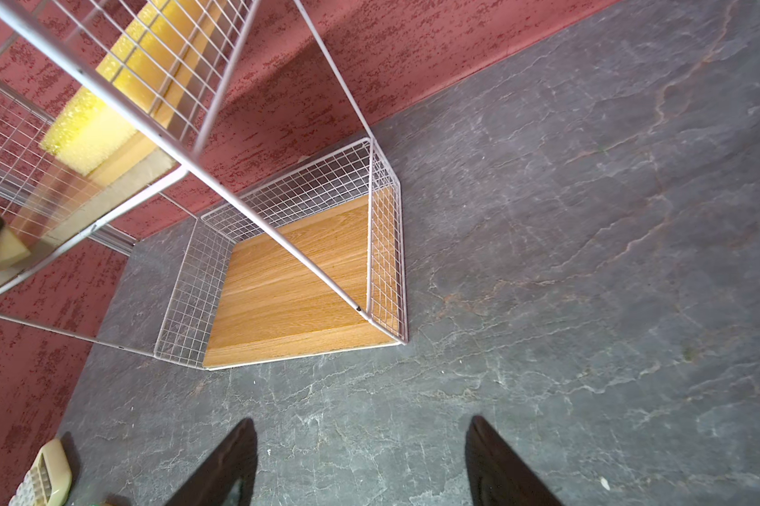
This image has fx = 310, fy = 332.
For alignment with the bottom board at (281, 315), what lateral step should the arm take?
9.1 cm to the left.

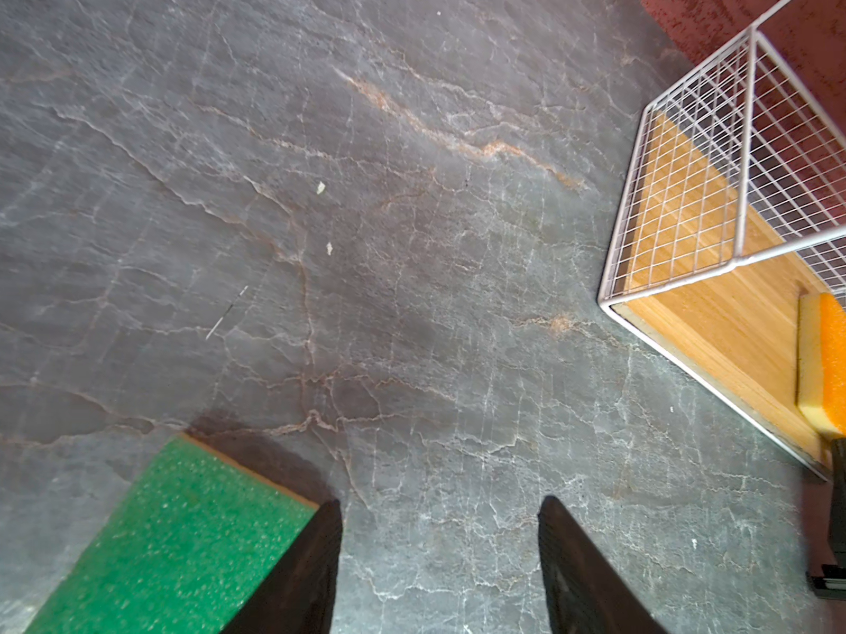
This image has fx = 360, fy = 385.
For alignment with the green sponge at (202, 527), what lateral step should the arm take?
7.5 cm to the left.

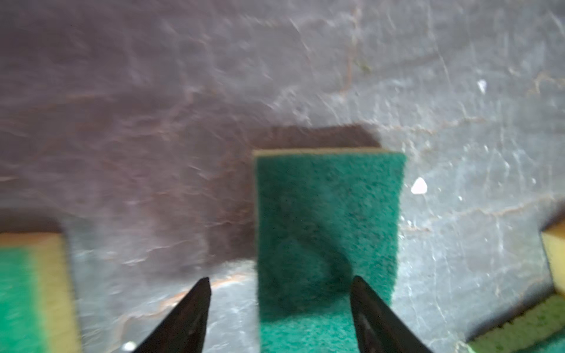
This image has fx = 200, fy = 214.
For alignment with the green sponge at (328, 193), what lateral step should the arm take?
2.2 cm to the right.

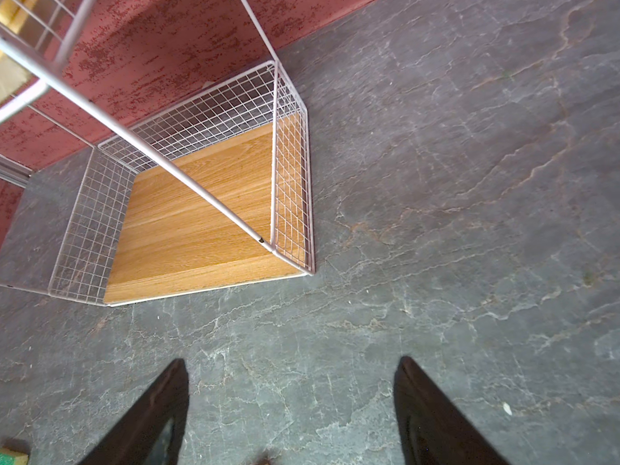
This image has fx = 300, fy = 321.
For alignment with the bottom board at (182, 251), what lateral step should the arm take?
12.3 cm to the left.

